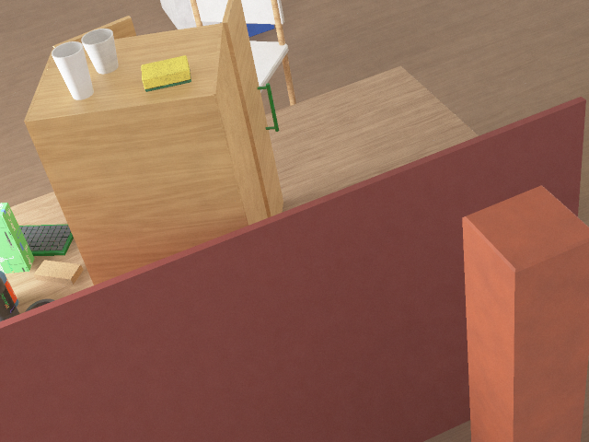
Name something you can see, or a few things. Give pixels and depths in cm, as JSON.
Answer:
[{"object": "cup", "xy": [101, 50], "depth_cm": 188.0}, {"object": "box", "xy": [58, 272], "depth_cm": 250.3}]

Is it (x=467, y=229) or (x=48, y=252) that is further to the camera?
(x=48, y=252)

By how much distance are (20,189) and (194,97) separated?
249.9cm

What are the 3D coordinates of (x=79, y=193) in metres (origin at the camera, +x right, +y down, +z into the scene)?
(-0.478, -0.060, 1.947)

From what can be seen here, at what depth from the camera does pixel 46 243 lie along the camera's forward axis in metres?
2.622

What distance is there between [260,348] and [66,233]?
816 mm

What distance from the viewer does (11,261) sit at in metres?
2.536

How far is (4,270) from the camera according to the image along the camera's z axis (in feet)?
8.404

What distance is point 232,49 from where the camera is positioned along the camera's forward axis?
2068mm

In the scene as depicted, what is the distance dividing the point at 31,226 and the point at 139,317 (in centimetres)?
89.3

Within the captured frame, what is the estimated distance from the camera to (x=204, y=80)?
183.7cm

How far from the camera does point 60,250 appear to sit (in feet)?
8.498

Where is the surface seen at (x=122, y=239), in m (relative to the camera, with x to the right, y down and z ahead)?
(-0.400, 0.044, 2.037)

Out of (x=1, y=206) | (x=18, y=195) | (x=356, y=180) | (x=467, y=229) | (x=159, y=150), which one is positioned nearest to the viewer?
(x=467, y=229)

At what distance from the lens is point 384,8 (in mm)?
4831

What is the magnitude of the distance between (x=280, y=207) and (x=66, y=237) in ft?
2.145

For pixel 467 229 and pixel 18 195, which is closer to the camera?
pixel 467 229

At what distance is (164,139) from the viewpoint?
185.6cm
